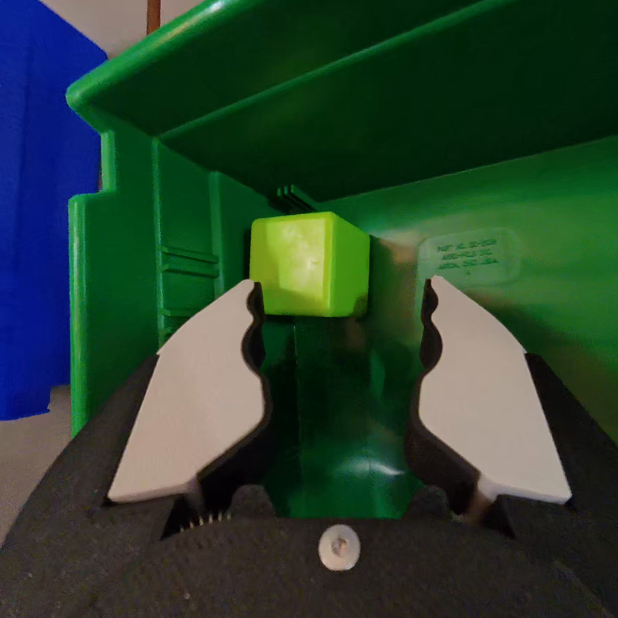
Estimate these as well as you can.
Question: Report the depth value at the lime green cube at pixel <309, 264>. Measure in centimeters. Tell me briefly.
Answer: The lime green cube at pixel <309, 264> sits about 14.0 centimeters away.

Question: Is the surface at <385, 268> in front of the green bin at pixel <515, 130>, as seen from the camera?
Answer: no

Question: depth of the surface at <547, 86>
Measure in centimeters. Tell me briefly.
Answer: 10.1 centimeters or so.

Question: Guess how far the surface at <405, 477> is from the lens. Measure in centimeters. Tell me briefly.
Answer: Close to 15.9 centimeters.

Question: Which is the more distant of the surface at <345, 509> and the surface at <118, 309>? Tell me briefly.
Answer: The surface at <345, 509> is further.

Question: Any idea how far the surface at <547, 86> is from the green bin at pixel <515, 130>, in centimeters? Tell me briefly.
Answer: Somewhere around 2.0 centimeters.

